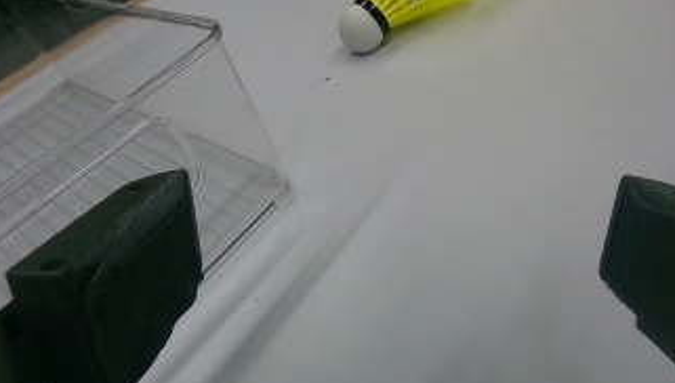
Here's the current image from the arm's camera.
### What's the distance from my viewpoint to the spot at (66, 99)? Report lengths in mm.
339 millimetres, roughly.

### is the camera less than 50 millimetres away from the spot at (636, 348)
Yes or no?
No

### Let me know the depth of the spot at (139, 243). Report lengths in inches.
3.1 inches.

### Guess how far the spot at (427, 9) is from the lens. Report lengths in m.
About 0.265 metres.

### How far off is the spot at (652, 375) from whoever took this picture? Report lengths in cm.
It's about 11.6 centimetres away.

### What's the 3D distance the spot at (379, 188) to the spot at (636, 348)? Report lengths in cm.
About 10.9 centimetres, straight-line.

